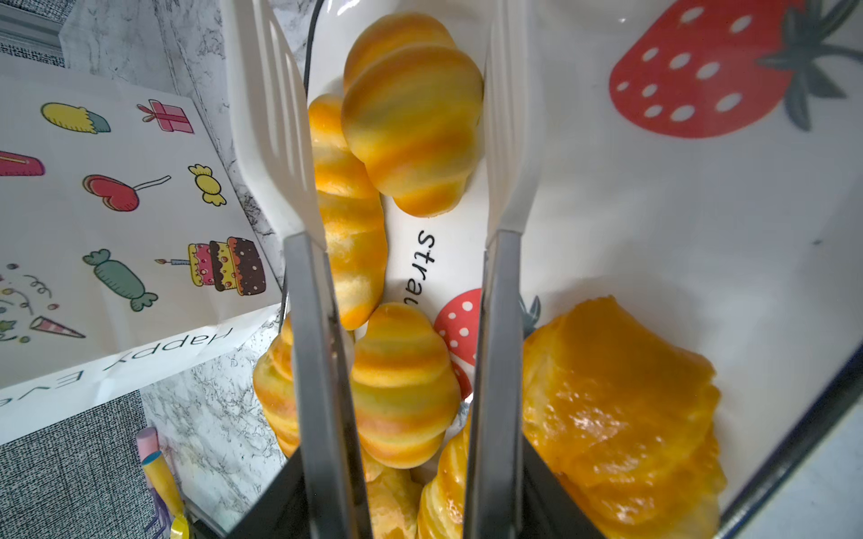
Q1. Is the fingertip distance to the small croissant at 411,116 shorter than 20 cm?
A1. Yes.

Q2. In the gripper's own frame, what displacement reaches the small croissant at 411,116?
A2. Left 0.1 cm, then up 8.1 cm, then forward 7.5 cm.

